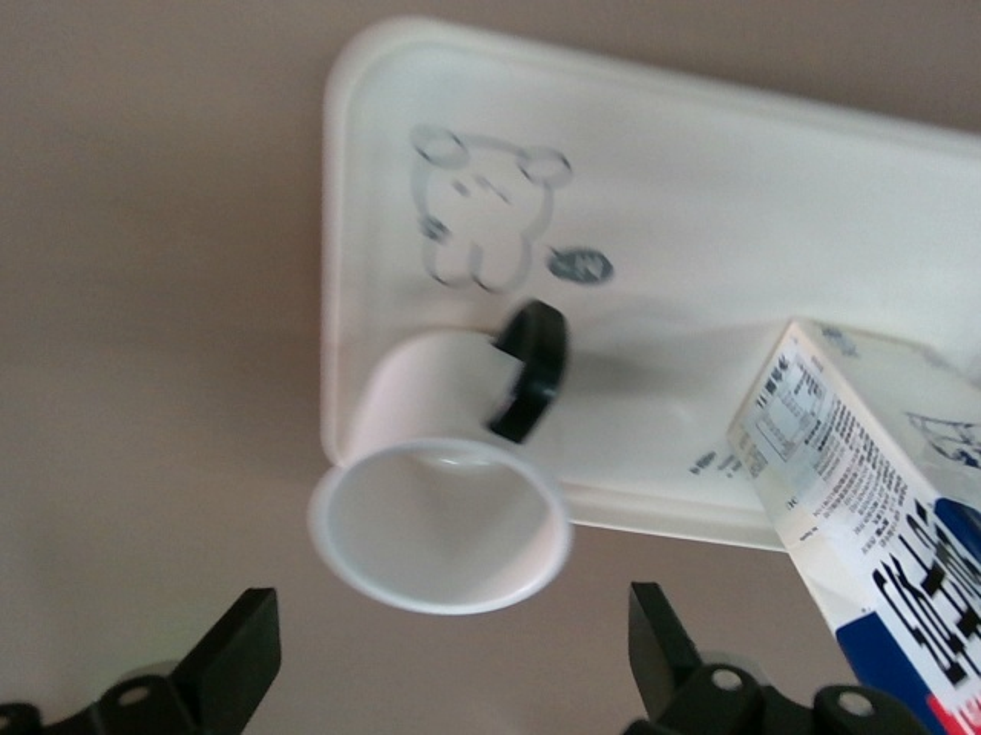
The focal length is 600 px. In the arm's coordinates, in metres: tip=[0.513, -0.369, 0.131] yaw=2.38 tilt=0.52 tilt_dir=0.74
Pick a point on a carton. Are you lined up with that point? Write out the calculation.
Carton: at (856, 427)
Spot straight below the gripper: (481, 343)
Error right in the picture ≈ 0.141 m
Error up in the picture ≈ 0.002 m
Picture right, in the arm's axes = (cos(yaw), sin(yaw)) = (cos(2.38), sin(2.38)) = (-0.724, 0.690)
Picture up, in the arm's axes = (-sin(yaw), cos(yaw)) = (-0.690, -0.724)
Move = error right · picture right + error up · picture up = 0.141 · (-0.724, 0.690) + 0.002 · (-0.690, -0.724) = (-0.103, 0.096) m
Target = tip + move = (0.513, -0.369) + (-0.103, 0.096) = (0.410, -0.273) m
Length of the move = √((-0.103)² + 0.096²) = 0.141 m
Lined up (within 0.02 m)? 0.141 ≥ 0.02, so no
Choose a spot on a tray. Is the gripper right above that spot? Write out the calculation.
Tray: at (685, 213)
Spot straight below the gripper: (481, 343)
Error right in the picture ≈ 0.084 m
Error up in the picture ≈ 0.061 m
Picture right, in the arm's axes = (cos(yaw), sin(yaw)) = (cos(2.38), sin(2.38)) = (-0.724, 0.690)
Picture up, in the arm's axes = (-sin(yaw), cos(yaw)) = (-0.690, -0.724)
Move = error right · picture right + error up · picture up = 0.084 · (-0.724, 0.690) + 0.061 · (-0.690, -0.724) = (-0.103, 0.014) m
Target = tip + move = (0.513, -0.369) + (-0.103, 0.014) = (0.410, -0.355) m
Length of the move = √((-0.103)² + 0.014²) = 0.104 m
Lined up (within 0.02 m)? 0.104 ≥ 0.02, so no
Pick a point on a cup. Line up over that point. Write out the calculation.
Cup: at (437, 519)
Spot straight below the gripper: (481, 343)
Error right in the picture ≈ -0.022 m
Error up in the picture ≈ -0.077 m
Picture right, in the arm's axes = (cos(yaw), sin(yaw)) = (cos(2.38), sin(2.38)) = (-0.724, 0.690)
Picture up, in the arm's axes = (-sin(yaw), cos(yaw)) = (-0.690, -0.724)
Move = error right · picture right + error up · picture up = -0.022 · (-0.724, 0.690) + (-0.077) · (-0.690, -0.724) = (0.069, 0.041) m
Target = tip + move = (0.513, -0.369) + (0.069, 0.041) = (0.582, -0.328) m
Length of the move = √(0.069² + 0.041²) = 0.080 m
Lined up to begin with (within 0.02 m)? 0.080 ≥ 0.02, so no
